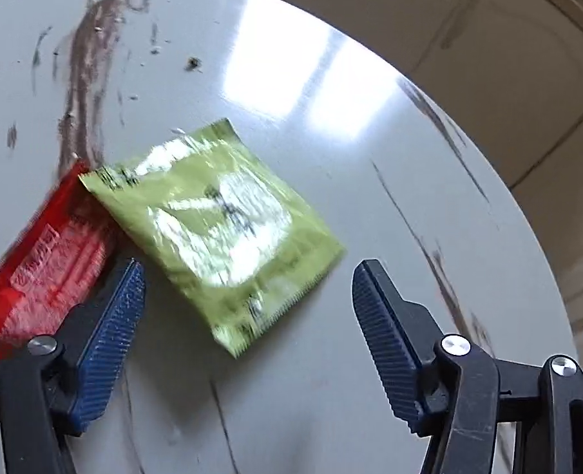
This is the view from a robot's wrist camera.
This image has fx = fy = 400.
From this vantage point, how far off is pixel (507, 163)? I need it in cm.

85.2 cm

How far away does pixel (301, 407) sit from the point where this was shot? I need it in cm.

12.4 cm

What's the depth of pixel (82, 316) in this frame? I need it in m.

0.080 m

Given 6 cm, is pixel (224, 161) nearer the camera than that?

no

